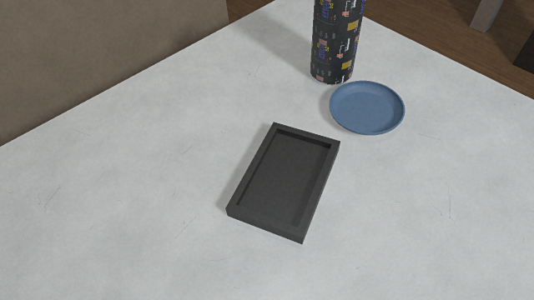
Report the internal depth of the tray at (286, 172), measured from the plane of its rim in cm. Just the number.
0.8
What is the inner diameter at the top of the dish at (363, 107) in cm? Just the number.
8.0
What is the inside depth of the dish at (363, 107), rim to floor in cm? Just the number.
0.9
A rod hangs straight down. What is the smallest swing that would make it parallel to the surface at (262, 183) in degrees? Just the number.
90
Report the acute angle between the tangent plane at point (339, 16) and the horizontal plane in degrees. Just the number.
90
